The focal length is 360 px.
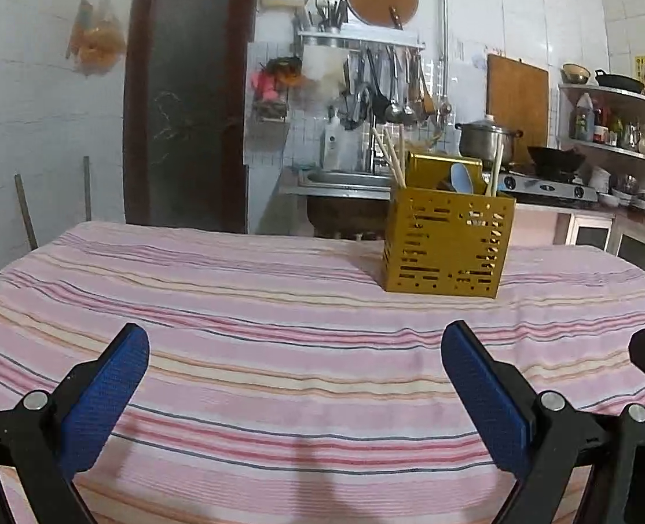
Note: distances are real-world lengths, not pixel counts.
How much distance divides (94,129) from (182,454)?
1862 mm

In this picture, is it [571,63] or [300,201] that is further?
[571,63]

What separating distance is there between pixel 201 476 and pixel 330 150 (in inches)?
60.21

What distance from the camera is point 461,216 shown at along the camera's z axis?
39.7 centimetres

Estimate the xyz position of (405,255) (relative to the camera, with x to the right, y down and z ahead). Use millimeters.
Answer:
(98, -7, 419)

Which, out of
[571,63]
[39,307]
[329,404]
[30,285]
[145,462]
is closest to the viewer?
[145,462]

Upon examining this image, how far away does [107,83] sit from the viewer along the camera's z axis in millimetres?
1399

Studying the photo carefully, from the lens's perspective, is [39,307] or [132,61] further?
[132,61]

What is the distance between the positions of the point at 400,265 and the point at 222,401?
0.27 m

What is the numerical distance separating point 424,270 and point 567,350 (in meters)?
0.20

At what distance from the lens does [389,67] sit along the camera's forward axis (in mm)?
1443

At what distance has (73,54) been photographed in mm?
1179

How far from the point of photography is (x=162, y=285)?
375mm

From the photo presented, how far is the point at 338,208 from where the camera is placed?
121.6 cm

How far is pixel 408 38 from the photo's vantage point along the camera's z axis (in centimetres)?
141.1

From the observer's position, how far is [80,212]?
1.53 meters

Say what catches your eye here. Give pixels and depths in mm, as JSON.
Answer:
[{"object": "light blue plastic spoon", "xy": [460, 178], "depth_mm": 441}, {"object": "perforated mustard-yellow metal utensil holder", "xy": [446, 242], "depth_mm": 409}, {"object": "pink striped tablecloth", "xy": [234, 297], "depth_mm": 375}]

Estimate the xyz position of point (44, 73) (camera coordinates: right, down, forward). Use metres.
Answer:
(-1.180, -0.777, 1.017)
